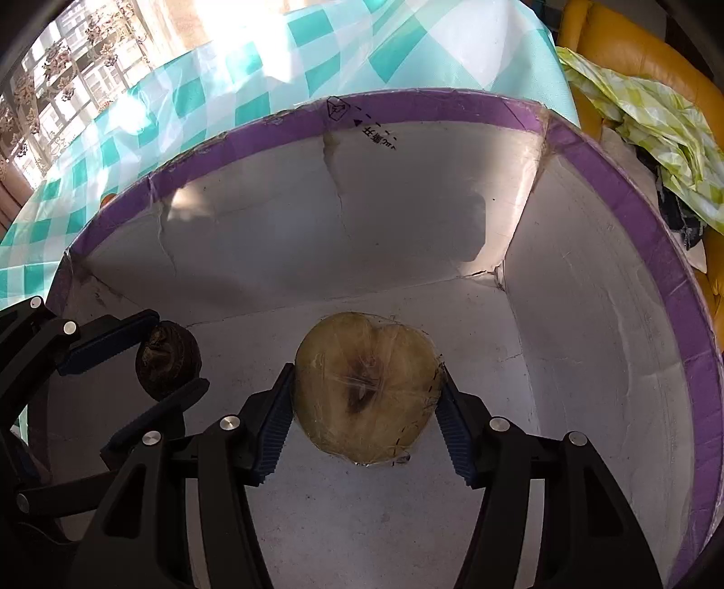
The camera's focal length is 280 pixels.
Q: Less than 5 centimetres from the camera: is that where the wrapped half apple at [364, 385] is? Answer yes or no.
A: No.
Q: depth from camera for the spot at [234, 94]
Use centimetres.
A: The spot at [234, 94] sits about 29.5 centimetres away.
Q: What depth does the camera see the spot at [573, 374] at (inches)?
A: Looks like 3.6 inches.
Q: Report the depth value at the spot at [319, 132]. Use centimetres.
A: 9.8 centimetres or so.
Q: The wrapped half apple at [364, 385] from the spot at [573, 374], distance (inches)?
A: Somewhere around 3.6 inches.
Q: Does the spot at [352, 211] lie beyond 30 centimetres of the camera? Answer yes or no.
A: No.
